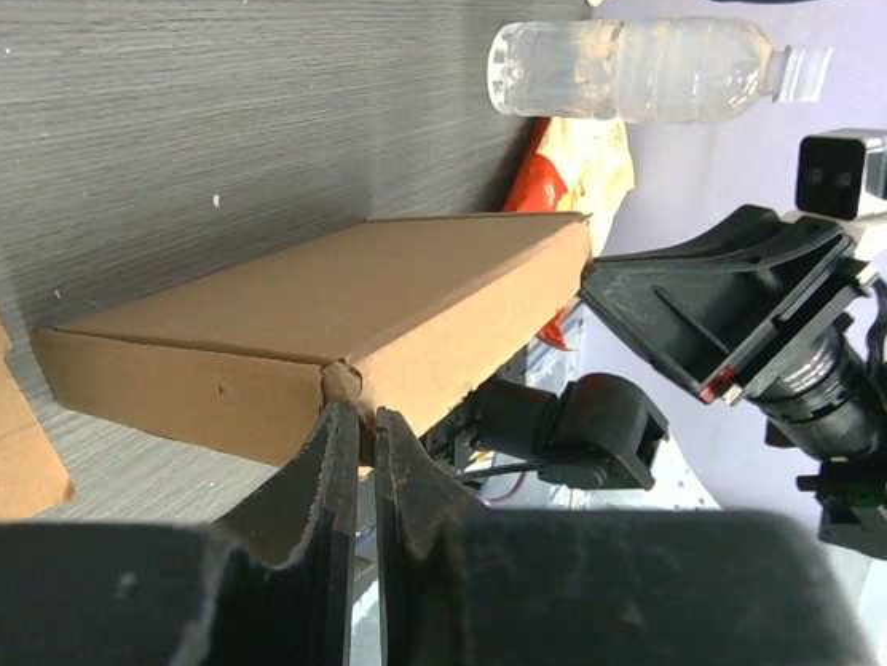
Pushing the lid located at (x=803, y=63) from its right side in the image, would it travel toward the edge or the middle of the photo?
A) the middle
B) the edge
A) the middle
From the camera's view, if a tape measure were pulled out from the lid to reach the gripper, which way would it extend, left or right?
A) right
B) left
B) left
